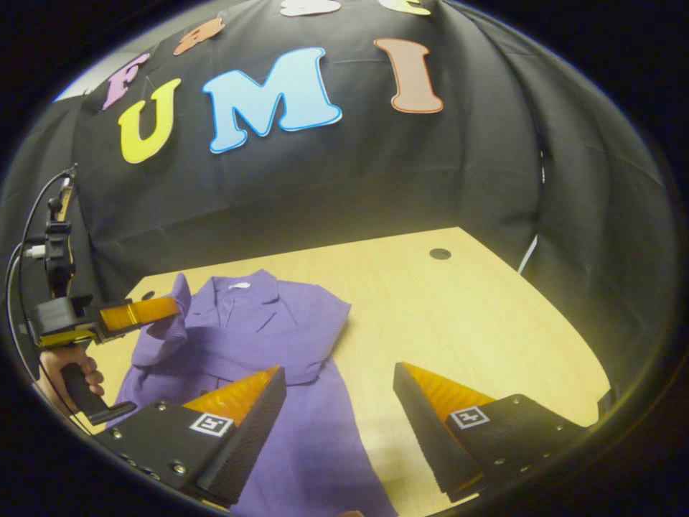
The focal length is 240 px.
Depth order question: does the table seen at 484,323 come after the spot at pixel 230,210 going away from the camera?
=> No
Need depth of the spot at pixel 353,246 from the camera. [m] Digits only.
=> 0.637
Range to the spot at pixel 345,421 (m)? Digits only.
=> 0.218
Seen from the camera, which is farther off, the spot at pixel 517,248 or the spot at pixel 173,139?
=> spot at pixel 517,248
